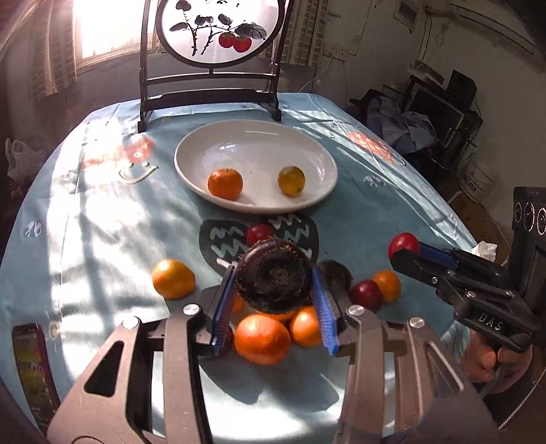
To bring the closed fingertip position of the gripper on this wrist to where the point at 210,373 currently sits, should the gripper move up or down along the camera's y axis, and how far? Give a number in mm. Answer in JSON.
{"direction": "down", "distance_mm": 102}

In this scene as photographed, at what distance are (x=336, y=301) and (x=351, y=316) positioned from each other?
0.046 feet

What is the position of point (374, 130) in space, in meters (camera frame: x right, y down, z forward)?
(0.584, -0.492, 1.033)

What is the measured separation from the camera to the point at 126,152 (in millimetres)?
314

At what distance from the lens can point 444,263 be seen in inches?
4.42

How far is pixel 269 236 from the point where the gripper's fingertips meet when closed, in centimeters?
10.2

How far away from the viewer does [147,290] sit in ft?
0.583

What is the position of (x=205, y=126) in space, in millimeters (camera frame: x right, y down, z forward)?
(-126, -170, 355)

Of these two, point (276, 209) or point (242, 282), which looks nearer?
point (242, 282)

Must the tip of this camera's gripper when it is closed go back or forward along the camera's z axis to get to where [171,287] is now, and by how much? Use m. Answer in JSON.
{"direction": "forward", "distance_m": 0.035}

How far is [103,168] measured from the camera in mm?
272

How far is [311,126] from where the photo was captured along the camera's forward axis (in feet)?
1.639

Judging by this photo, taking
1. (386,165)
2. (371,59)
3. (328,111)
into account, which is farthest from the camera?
(371,59)

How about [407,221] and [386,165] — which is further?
[386,165]

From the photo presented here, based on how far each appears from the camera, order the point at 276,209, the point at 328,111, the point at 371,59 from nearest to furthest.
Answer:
1. the point at 276,209
2. the point at 328,111
3. the point at 371,59

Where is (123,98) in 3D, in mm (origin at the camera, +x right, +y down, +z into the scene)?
(-791, -621, 764)

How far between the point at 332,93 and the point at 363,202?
3.898 feet

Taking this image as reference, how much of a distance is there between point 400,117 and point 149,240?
55.74 inches

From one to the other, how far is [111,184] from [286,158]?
0.306 m

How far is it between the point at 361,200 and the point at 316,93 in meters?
1.110

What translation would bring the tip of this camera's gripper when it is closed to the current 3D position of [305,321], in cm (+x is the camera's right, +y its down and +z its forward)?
(2.7, 5.3, 2.8)

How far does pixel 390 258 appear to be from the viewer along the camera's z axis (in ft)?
0.479

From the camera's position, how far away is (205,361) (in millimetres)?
147

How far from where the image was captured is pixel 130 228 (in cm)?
21.8

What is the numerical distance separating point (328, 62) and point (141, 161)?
4.146ft

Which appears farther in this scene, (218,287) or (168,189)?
(168,189)

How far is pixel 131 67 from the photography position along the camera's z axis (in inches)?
26.35
